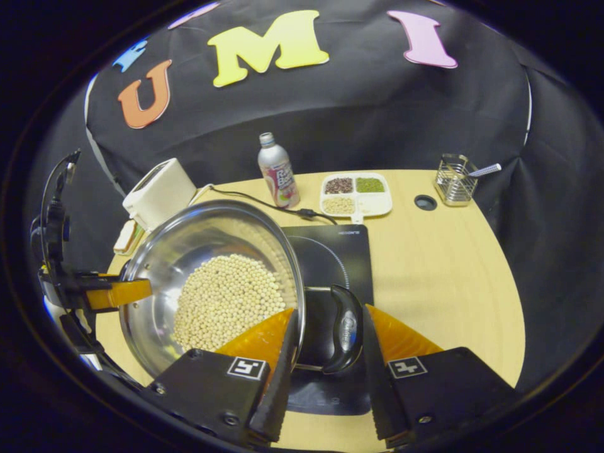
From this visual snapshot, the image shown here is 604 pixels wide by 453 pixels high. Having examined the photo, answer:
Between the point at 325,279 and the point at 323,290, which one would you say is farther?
the point at 325,279

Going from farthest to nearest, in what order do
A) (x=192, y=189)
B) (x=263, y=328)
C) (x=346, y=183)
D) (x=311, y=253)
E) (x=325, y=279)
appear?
1. (x=192, y=189)
2. (x=346, y=183)
3. (x=311, y=253)
4. (x=325, y=279)
5. (x=263, y=328)

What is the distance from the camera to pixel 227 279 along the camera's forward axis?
0.790 ft

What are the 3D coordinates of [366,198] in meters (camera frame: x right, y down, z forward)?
(0.136, -0.068, 0.416)

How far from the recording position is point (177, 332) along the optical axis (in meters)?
0.20

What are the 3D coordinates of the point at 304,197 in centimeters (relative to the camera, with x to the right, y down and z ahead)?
(0.5, -8.0, 48.9)

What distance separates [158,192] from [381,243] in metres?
0.58

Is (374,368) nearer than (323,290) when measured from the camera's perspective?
Yes

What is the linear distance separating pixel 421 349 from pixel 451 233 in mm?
342

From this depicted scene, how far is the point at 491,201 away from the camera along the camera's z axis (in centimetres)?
55.6

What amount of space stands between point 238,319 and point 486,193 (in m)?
0.90

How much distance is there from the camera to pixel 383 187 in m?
0.43

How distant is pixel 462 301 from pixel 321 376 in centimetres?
24.2

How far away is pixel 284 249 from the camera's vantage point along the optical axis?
0.17 metres

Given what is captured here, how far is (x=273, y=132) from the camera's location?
1.842 ft

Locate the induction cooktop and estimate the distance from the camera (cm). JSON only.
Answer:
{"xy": [330, 264], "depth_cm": 28.3}

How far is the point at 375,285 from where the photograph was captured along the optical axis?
0.935ft

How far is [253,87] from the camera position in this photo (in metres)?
0.45
